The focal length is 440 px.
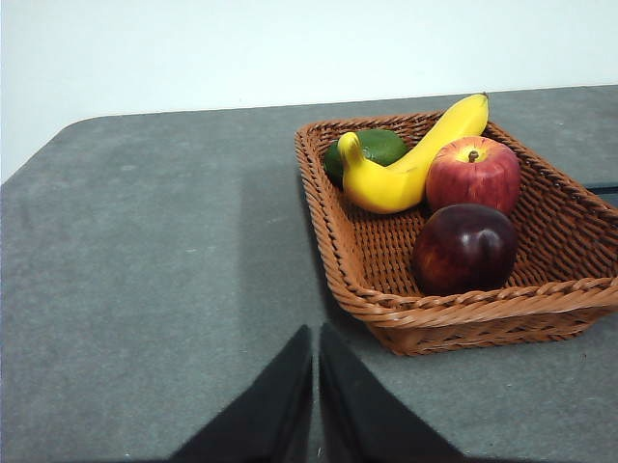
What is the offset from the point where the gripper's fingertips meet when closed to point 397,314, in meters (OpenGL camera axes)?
(0.040, -0.012, -0.099)

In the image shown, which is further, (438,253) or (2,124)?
(2,124)

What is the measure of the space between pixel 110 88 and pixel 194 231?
386 mm

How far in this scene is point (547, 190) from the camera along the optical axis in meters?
0.332

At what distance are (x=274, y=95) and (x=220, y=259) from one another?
0.407 metres

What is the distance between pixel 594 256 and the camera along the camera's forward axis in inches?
11.13

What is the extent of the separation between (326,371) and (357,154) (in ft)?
0.810

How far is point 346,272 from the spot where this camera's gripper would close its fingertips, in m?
0.120

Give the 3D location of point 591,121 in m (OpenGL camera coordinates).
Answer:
(0.376, 0.152, -0.602)

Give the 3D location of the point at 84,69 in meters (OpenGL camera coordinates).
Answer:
(-0.334, 0.234, -0.634)

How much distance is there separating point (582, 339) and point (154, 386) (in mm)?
262

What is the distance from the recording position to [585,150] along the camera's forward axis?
519mm

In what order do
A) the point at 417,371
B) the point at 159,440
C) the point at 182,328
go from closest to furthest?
the point at 159,440 → the point at 417,371 → the point at 182,328

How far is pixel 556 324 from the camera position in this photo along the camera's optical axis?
265mm

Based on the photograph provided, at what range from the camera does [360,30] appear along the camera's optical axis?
649mm

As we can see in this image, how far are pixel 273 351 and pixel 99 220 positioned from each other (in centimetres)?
24.2

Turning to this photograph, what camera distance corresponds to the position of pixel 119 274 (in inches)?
13.60

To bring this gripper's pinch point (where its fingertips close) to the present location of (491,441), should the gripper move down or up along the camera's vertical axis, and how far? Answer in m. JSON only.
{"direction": "down", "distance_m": 0.075}

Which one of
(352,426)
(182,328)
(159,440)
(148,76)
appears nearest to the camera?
(352,426)

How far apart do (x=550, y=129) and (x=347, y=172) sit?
0.381 m

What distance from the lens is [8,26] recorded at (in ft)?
1.933

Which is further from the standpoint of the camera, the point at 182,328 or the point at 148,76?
the point at 148,76

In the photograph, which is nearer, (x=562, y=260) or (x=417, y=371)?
(x=417, y=371)

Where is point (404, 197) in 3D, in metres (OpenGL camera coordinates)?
(0.073, 0.029, -0.366)

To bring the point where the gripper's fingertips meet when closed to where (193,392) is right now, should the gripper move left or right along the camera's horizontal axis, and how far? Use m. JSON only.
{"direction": "left", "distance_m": 0.071}

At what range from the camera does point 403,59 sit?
0.681 meters

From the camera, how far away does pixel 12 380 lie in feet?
0.857
